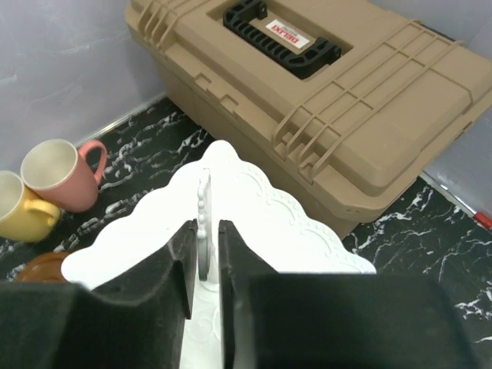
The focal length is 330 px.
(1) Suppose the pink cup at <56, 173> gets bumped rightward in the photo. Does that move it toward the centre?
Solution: yes
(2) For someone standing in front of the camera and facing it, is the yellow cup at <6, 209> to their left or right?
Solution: right
